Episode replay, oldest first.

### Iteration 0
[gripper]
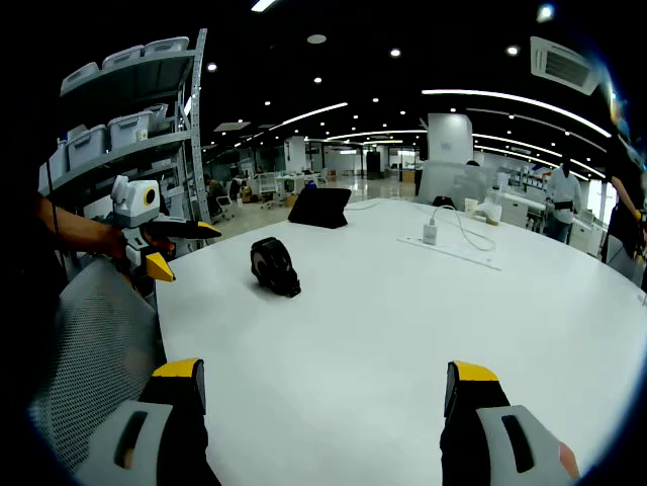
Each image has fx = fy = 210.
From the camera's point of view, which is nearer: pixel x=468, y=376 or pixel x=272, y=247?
pixel x=468, y=376


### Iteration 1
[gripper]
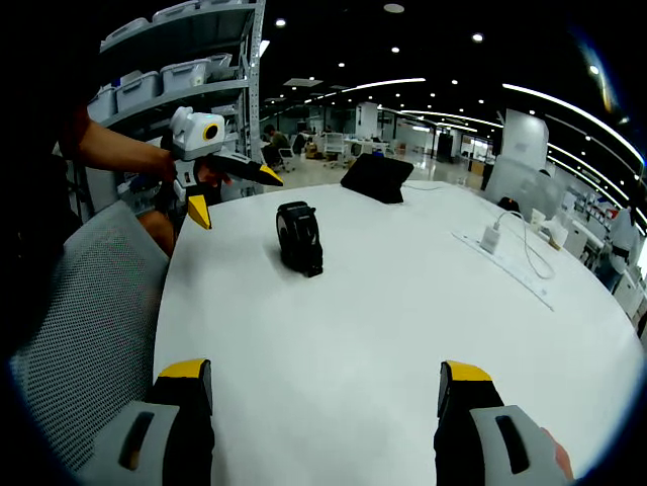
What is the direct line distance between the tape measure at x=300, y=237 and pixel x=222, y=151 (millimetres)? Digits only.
200


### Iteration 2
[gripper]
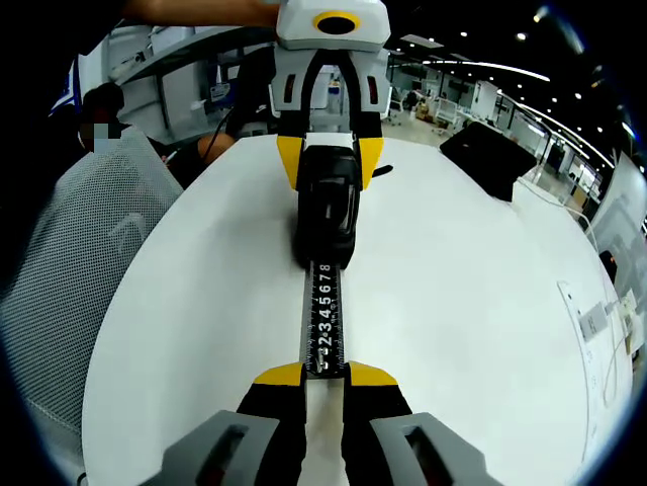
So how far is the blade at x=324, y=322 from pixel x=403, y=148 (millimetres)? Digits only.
436

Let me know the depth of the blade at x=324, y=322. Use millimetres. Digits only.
135

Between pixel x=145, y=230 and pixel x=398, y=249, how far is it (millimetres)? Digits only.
338

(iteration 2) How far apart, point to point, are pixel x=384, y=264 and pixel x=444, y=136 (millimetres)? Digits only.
4340

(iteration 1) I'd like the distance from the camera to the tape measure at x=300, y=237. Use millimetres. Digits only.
285

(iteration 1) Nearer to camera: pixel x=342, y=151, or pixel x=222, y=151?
pixel x=222, y=151

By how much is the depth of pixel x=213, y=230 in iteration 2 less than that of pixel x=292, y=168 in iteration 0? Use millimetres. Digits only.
4829

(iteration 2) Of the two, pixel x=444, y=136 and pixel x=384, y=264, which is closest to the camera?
pixel x=384, y=264

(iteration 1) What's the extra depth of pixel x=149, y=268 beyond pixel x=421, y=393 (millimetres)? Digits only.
123

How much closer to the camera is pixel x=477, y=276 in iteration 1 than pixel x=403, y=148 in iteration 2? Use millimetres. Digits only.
113

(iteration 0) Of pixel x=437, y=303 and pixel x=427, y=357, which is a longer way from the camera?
pixel x=437, y=303

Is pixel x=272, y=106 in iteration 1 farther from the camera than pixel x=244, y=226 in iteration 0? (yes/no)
yes

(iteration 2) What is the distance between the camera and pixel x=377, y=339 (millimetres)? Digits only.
142

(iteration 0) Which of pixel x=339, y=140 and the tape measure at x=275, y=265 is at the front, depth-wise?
tape measure at x=275, y=265

